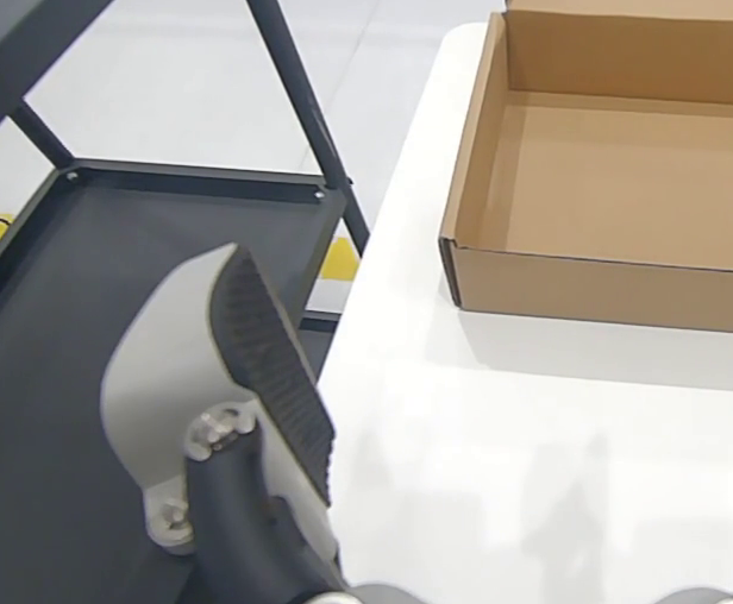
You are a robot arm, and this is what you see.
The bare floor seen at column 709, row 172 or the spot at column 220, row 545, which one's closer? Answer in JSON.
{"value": "spot at column 220, row 545"}

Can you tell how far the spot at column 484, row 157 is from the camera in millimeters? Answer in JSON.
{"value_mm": 362}

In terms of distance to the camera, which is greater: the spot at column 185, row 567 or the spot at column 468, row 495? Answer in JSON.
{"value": "spot at column 468, row 495"}

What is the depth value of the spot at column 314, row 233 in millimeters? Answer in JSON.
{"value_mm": 663}

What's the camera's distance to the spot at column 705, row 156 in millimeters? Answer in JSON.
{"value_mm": 360}

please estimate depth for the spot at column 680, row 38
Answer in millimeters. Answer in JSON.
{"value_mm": 354}

